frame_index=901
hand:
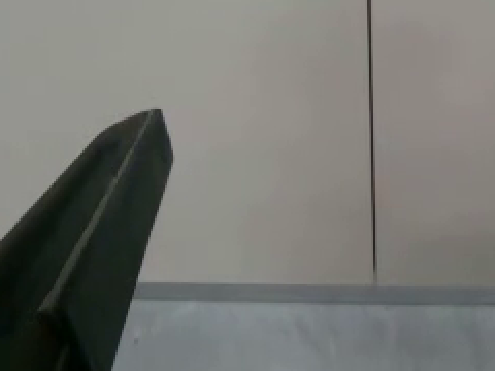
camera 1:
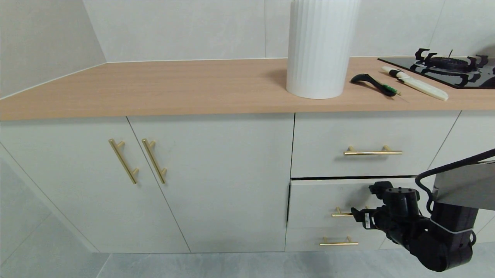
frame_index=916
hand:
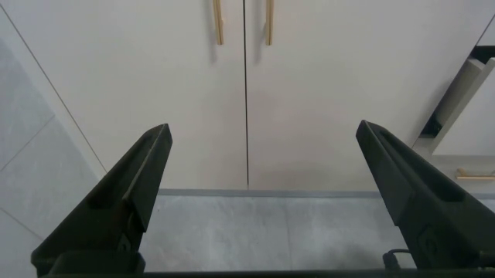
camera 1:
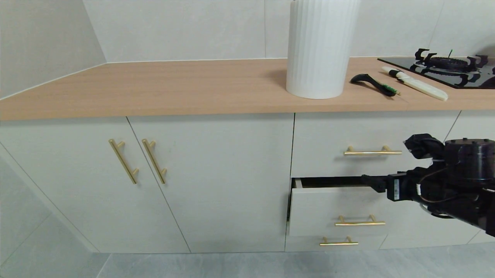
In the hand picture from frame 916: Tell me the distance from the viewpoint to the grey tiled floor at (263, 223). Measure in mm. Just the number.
766

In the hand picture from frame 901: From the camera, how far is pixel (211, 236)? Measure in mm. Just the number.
697

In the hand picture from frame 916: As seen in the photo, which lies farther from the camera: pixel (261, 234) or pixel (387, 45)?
pixel (261, 234)

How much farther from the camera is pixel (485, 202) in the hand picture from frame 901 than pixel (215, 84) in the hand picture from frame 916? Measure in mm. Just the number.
118

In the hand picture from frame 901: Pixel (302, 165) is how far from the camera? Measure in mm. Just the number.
604

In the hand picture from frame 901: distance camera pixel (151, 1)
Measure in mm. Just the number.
502

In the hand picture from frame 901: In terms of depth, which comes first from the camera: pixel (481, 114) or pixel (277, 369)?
pixel (481, 114)

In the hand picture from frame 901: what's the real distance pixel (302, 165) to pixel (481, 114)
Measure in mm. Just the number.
167

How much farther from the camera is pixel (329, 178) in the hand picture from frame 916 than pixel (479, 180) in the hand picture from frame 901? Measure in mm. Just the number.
97

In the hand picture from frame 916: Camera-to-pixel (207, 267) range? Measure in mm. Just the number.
686

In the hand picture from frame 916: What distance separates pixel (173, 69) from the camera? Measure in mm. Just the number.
467

